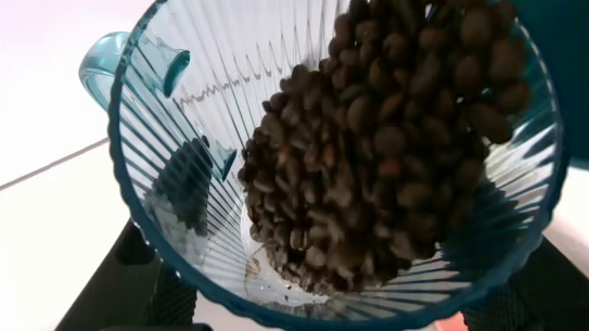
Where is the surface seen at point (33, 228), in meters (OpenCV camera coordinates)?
(-0.253, 0.061, 0.329)

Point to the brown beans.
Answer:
(391, 156)

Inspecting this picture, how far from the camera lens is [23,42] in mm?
315

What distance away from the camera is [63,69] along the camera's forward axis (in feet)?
1.052

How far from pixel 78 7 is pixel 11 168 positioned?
0.162 m

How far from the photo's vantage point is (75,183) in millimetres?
336

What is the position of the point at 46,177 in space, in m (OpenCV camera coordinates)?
(-0.239, 0.011, 0.329)

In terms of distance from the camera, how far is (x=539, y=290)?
73mm

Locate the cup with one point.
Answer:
(324,134)

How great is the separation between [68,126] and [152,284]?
1.070 feet

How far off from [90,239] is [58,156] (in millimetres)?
87

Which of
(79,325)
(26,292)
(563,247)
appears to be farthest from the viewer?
(26,292)

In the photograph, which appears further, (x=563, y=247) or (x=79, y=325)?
(x=563, y=247)

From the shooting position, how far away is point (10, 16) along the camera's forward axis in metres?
0.311

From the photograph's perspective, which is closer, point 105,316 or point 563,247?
point 105,316

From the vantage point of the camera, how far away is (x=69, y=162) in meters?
0.334

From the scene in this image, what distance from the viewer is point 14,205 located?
32.2cm

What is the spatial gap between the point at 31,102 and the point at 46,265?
0.160 metres

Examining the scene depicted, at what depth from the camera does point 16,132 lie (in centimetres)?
31.9
